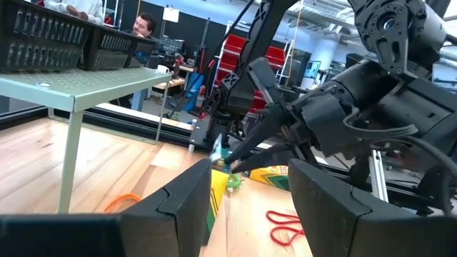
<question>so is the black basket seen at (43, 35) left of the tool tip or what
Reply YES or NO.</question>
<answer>YES.</answer>
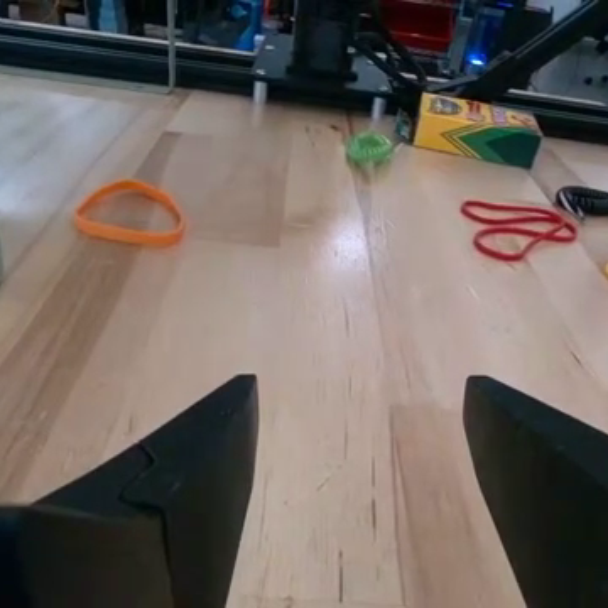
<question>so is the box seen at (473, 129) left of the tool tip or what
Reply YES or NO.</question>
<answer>NO.</answer>
